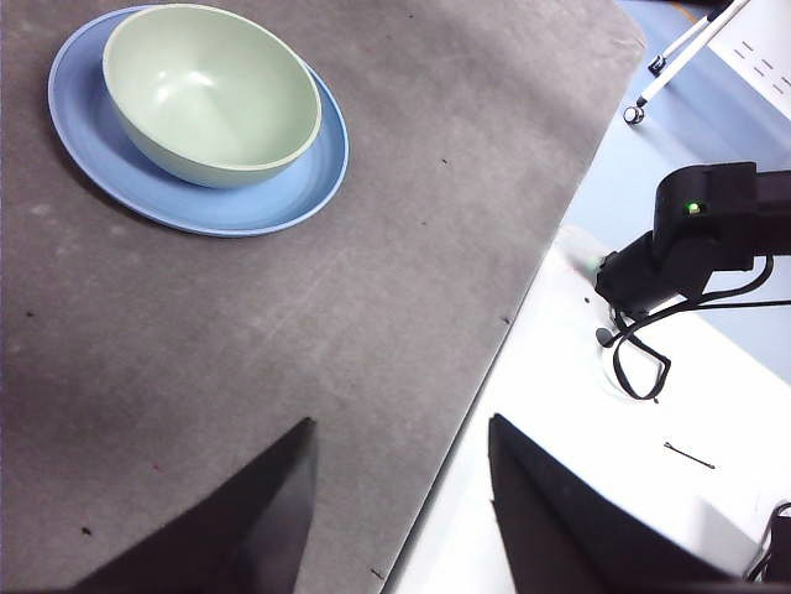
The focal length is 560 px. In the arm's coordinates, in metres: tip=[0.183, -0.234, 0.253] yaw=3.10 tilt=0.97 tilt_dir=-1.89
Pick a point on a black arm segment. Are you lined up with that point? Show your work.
Black arm segment: at (692, 241)
Going straight down, the gripper lands at: (250, 567)
Gap right in the image: about 0.273 m
Gap up in the image: about 0.215 m
Image right, in the arm's axes = (cos(yaw), sin(yaw)) = (cos(3.10), sin(3.10)) = (-0.999, 0.042)
Image up, in the arm's axes = (-sin(yaw), cos(yaw)) = (-0.042, -0.999)
Move = gap right * image right + gap up * image up = 0.273 * (-0.999, 0.042) + 0.215 * (-0.042, -0.999) = (-0.282, -0.203) m
Target = tip + move = (0.183, -0.234) + (-0.282, -0.203) = (-0.099, -0.437) m
Distance to move = sqrt((-0.282)^2 + (-0.203)^2) = 0.347 m
Lined up (within 0.02 m)? 0.347 >= 0.02, so no
